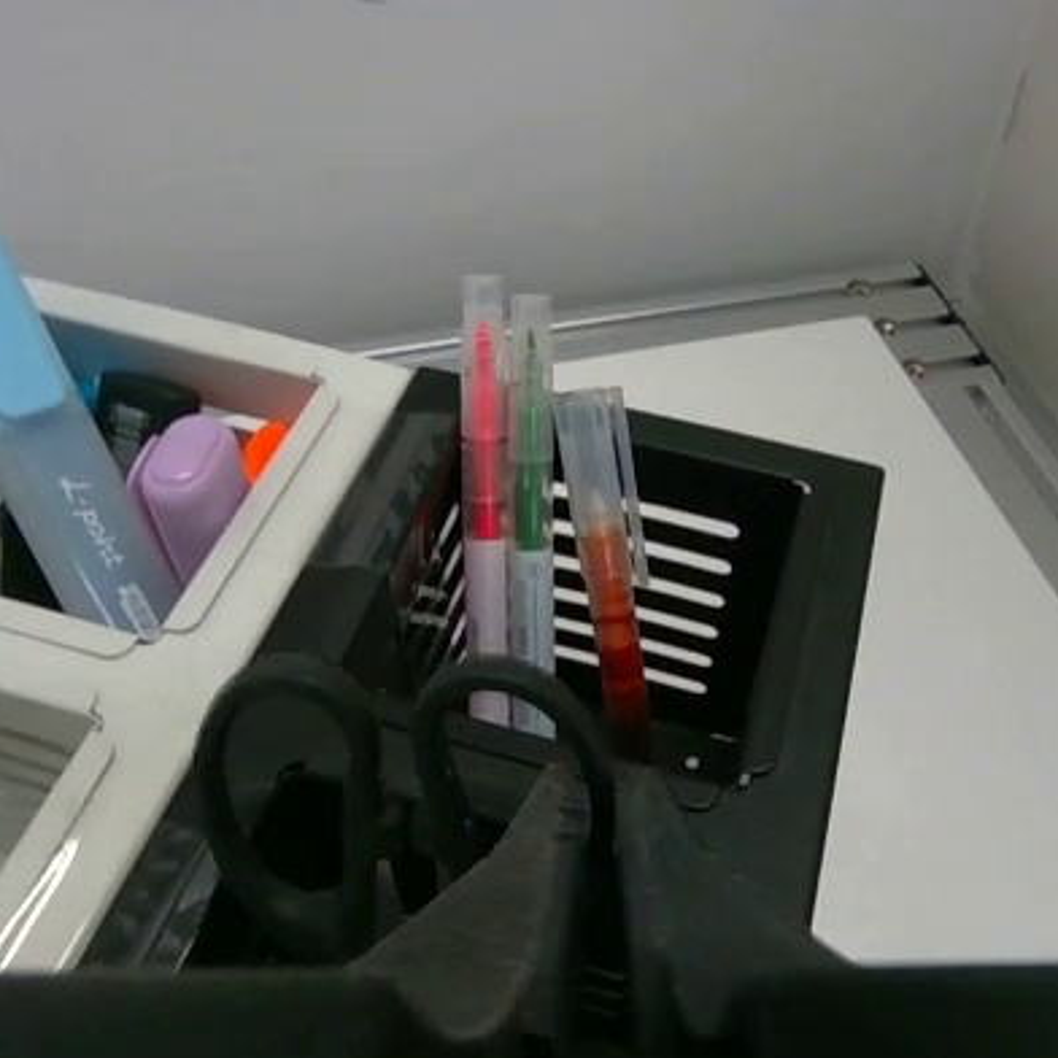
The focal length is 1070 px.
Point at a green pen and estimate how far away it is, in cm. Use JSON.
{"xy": [533, 462], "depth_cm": 22.6}
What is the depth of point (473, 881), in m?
0.101
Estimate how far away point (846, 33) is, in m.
0.435
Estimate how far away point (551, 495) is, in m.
0.231
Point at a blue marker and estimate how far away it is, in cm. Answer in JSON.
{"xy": [25, 422], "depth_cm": 21.8}
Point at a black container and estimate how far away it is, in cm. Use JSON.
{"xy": [792, 597], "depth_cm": 20.5}
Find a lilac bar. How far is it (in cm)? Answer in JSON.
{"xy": [190, 489], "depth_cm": 20.0}
